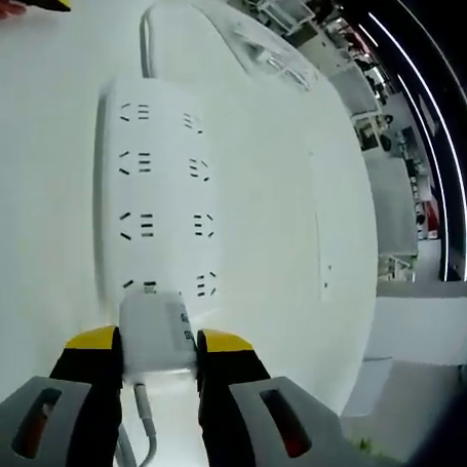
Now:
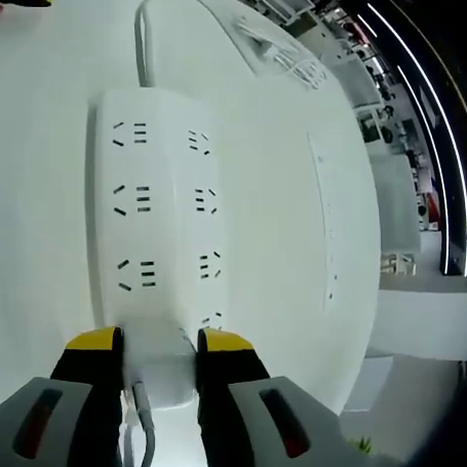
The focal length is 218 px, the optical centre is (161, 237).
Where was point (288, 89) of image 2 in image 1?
[282, 91]
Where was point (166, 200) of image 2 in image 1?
[164, 165]
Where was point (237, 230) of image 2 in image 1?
[229, 206]
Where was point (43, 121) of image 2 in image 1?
[60, 102]
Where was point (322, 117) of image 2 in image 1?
[315, 118]
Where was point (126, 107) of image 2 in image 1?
[133, 91]
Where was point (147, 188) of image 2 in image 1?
[148, 154]
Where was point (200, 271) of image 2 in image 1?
[194, 230]
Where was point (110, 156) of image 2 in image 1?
[117, 128]
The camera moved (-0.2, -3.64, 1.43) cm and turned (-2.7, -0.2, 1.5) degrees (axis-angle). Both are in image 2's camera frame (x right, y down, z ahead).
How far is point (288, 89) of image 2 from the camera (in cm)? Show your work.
In image 1: (282, 91)
Lens distortion: too large to triangulate
Depth ~ 26.6 cm
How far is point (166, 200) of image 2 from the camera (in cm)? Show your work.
In image 1: (164, 165)
Lens distortion: small
With the camera's turn undone = (164, 165) rotated by (2.7, 0.2, -1.5) degrees = (163, 153)
Parallax in y = 153 - 200 = -47 px
Pixels from centre = 153 - 237 = -84 px
Depth = (focal length * move down - pixels from centre * move ahead) / parallax = (218 * (-3.64) - (-84) * 1.43) / (-47) = (-793.52 - (-120.12)) / (-47) = -673.4 / (-47) = 14.3 cm
